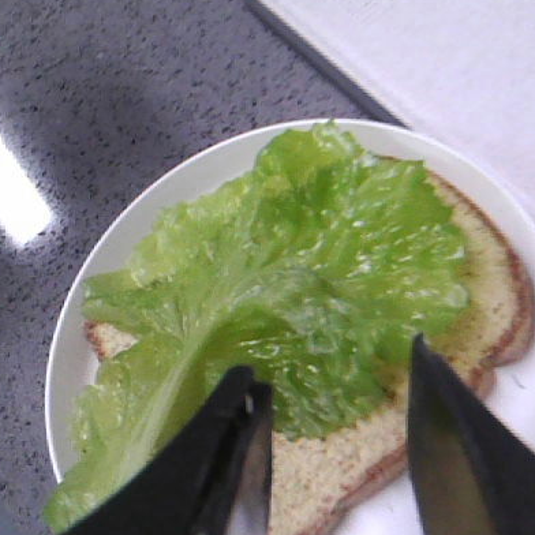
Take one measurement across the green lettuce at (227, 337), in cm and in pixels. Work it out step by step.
Physical size: about 14.0 cm
Edge pixels: (74, 438), (439, 198)
Apparent size = sqrt((439 - 74)^2 + (438 - 198)^2) = 437 px
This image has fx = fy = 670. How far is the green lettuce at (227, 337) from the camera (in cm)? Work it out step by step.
Distance from the camera = focal length * physical size / apparent size = 670 * 14.0 / 437 = 21.5 cm
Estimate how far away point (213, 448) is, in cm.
8.4
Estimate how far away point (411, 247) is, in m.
0.214
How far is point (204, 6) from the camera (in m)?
0.343
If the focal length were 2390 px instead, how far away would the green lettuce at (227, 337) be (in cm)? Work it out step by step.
Distance from the camera = focal length * physical size / apparent size = 2390 * 14.0 / 437 = 76.6 cm
